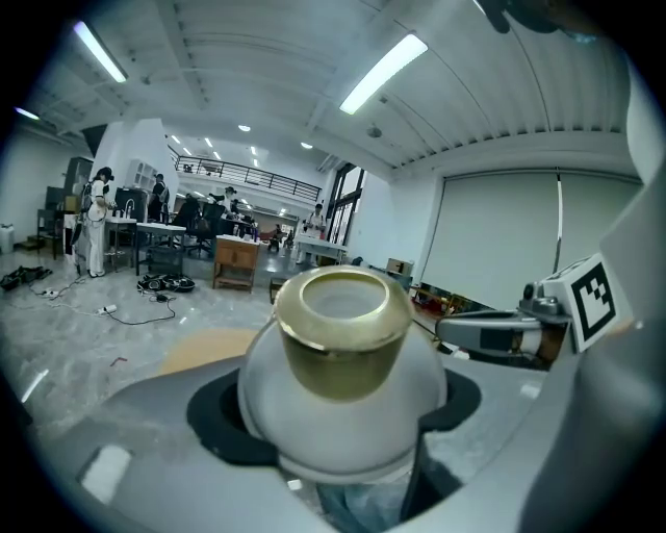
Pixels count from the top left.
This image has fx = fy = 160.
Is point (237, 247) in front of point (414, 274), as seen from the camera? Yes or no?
yes
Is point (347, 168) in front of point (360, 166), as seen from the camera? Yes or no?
no
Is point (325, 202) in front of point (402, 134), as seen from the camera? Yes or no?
no
